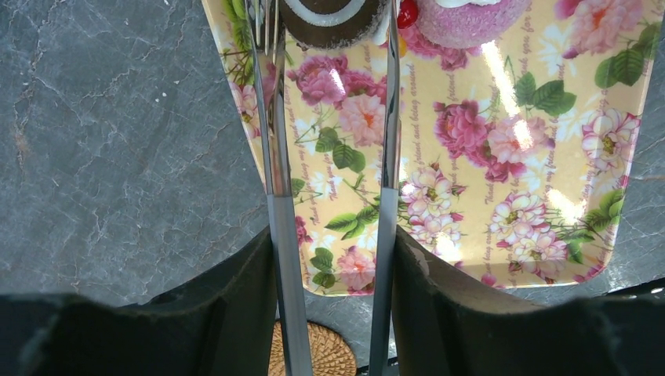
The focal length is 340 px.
- fingertips—the floral tray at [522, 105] distance in centimetres? Answer in a sentence.
- The distance separating the floral tray from the fingertips is 13.0 cm.
- fingertips—the swirl cake at [328, 23] distance in centimetres? Answer in a sentence.
- The distance separating the swirl cake at [328, 23] from the fingertips is 9.2 cm.
- fingertips—the pink cake at [463, 27] distance in centimetres? Answer in a sentence.
- The distance separating the pink cake at [463, 27] from the fingertips is 10.7 cm.
